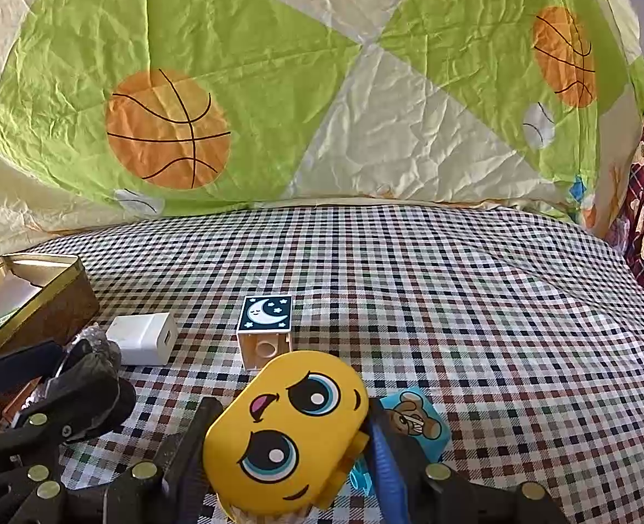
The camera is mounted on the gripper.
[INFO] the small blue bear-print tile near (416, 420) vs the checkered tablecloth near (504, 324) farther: checkered tablecloth
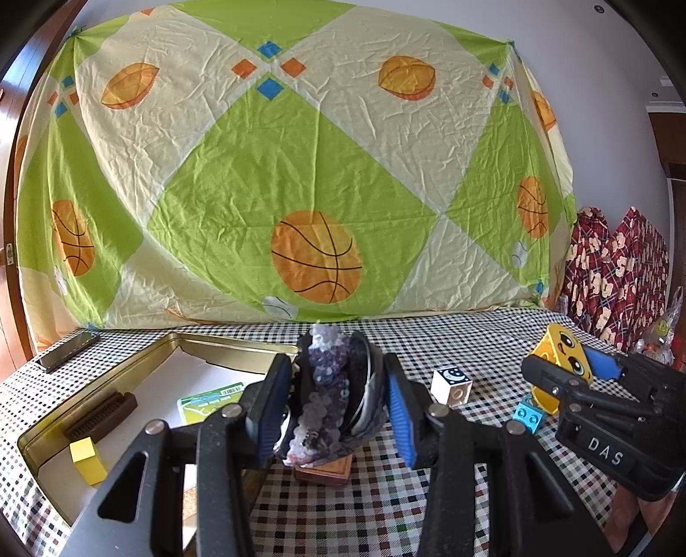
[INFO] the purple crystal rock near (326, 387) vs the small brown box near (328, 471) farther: small brown box
